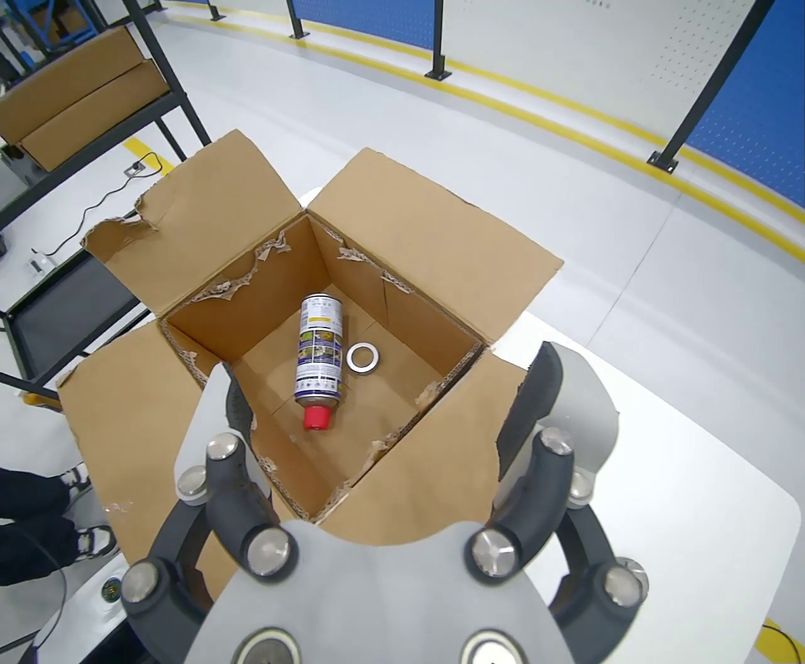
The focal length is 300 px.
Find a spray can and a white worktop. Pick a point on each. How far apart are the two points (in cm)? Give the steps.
Spray can: at (319, 346), depth ≈ 42.0 cm
White worktop: at (660, 478), depth ≈ 37.2 cm
Offset in the image plane ≈ 47.9 cm
Depth offset = 42.0 − 37.2 = 4.8 cm
Straight-line distance = √(offset in the image plane² + depth offset²) = √(47.9² + 4.8²) = 48.1 cm
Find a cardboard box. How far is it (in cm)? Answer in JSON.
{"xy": [410, 309], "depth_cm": 38.4}
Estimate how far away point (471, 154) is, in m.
1.57
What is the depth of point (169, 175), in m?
0.34
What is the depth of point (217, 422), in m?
0.09
